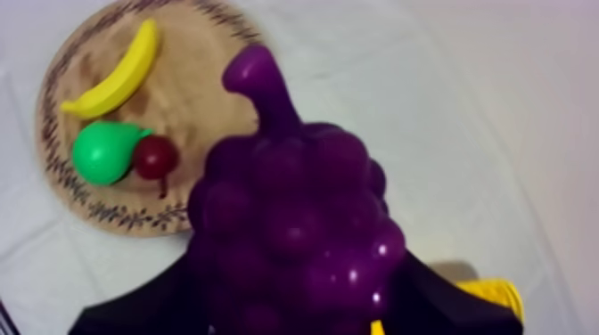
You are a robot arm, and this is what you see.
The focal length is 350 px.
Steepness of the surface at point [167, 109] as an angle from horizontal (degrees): 2 deg
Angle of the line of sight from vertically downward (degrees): 14 deg
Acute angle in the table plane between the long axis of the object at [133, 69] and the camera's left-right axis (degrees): 46 deg
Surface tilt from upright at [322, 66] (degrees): 90 deg
